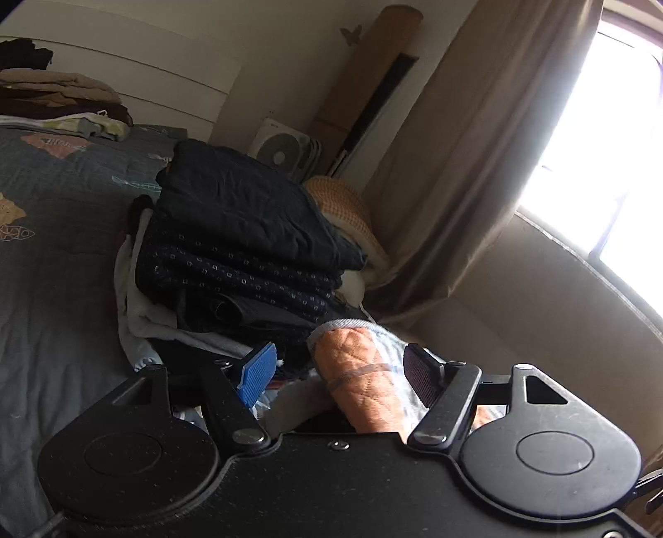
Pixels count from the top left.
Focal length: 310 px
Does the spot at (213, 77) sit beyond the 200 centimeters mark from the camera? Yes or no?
No.
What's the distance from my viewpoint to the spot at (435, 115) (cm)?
115.4 centimeters.
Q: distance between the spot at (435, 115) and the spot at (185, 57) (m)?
1.171 meters.
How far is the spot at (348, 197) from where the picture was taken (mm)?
1156 millimeters.
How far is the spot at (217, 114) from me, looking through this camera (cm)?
130.8 centimeters.
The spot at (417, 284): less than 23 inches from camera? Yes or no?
No.
